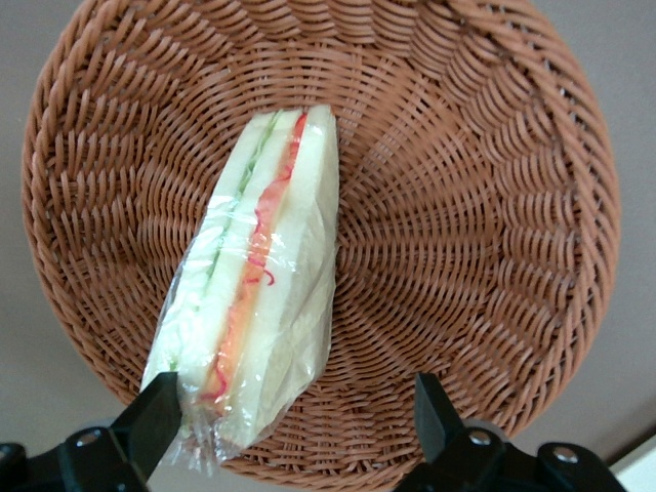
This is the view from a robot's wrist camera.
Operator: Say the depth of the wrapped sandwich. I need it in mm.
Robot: 147 mm
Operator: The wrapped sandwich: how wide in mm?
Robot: 64 mm
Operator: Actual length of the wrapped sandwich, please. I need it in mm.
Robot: 148 mm
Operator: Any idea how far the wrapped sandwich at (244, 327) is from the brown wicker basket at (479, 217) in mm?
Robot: 139 mm
